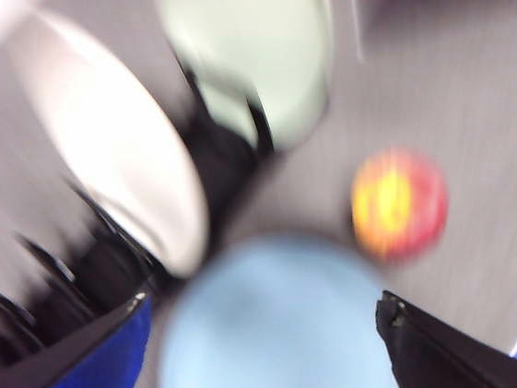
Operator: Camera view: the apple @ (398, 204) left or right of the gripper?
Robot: right
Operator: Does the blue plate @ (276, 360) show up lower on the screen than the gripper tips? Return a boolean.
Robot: True
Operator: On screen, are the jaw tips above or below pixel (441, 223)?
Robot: Below
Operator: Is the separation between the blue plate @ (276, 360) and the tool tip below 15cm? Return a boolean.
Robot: False
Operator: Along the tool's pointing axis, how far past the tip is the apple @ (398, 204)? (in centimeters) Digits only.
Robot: 14.8
